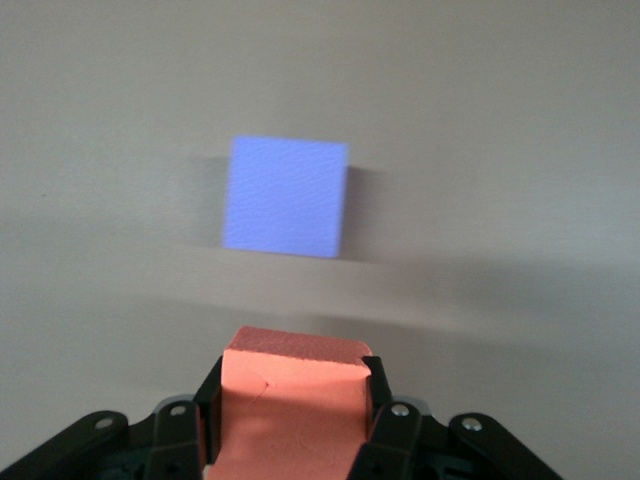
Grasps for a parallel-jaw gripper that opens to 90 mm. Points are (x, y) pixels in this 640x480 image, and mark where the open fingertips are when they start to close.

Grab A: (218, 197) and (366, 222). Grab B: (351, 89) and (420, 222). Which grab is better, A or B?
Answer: A

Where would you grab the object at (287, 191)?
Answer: [[224, 195], [360, 207]]

